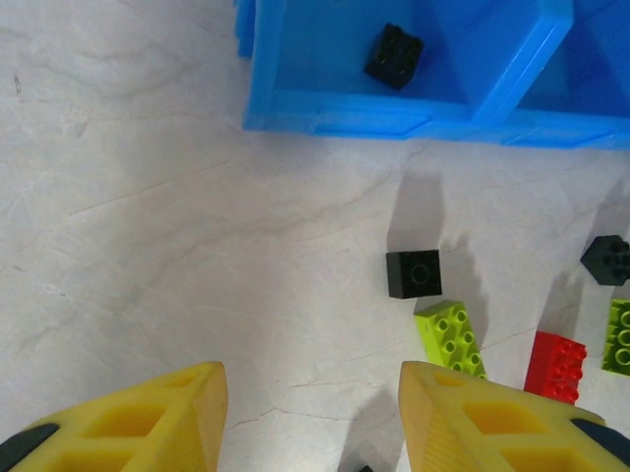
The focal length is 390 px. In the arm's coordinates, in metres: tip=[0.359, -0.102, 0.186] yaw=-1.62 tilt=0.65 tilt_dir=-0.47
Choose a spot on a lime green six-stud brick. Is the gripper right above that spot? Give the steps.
Lime green six-stud brick: at (447, 334)
Going straight down, the gripper lands at: (234, 325)
Offset right in the picture ~ 0.145 m
Offset up in the picture ~ -0.010 m
Picture right, in the arm's axes = (cos(yaw), sin(yaw)) = (cos(-1.62), sin(-1.62)) = (-0.049, -0.999)
Picture up, in the arm's axes = (-sin(yaw), cos(yaw)) = (0.999, -0.049)
Move = offset right * picture right + offset up * picture up = 0.145 * (-0.049, -0.999) + (-0.010) * (0.999, -0.049) = (-0.017, -0.144) m
Goal = tip + move = (0.359, -0.102) + (-0.017, -0.144) = (0.342, -0.246) m
Length of the move = sqrt((-0.017)**2 + (-0.144)**2) = 0.145 m
Lined up (within 0.02 m)? 0.145 >= 0.02, so no
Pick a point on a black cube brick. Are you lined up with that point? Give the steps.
Black cube brick: at (414, 277)
Going straight down, the gripper lands at: (234, 325)
Offset right in the picture ~ 0.118 m
Offset up in the picture ~ 0.030 m
Picture right, in the arm's axes = (cos(yaw), sin(yaw)) = (cos(-1.62), sin(-1.62)) = (-0.049, -0.999)
Picture up, in the arm's axes = (-sin(yaw), cos(yaw)) = (0.999, -0.049)
Move = offset right * picture right + offset up * picture up = 0.118 * (-0.049, -0.999) + 0.030 * (0.999, -0.049) = (0.024, -0.119) m
Goal = tip + move = (0.359, -0.102) + (0.024, -0.119) = (0.383, -0.221) m
Length of the move = sqrt(0.024**2 + (-0.119)**2) = 0.121 m
Lined up (within 0.02 m)? 0.121 >= 0.02, so no
